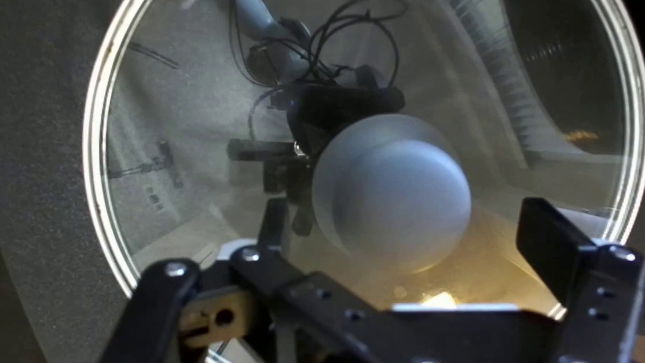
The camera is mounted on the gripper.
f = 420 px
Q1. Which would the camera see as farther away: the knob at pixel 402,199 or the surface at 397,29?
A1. the surface at 397,29

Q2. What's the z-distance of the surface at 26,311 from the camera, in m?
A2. 0.217 m

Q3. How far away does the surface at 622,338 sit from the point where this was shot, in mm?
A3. 77 mm

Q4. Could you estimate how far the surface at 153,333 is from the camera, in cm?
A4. 8.6 cm

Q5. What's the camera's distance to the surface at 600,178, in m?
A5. 0.215 m

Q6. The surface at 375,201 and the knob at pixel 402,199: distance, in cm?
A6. 0.9 cm

